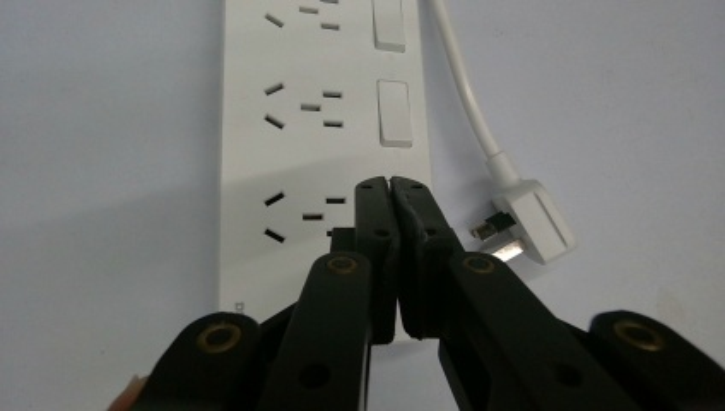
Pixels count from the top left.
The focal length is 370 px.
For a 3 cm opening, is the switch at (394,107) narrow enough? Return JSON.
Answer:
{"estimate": true}
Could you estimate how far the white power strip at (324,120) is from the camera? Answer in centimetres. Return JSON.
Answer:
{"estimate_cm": 14.8}
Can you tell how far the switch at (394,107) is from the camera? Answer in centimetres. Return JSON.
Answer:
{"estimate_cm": 15.6}
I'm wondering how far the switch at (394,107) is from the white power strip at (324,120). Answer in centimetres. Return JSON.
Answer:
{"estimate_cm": 3.1}
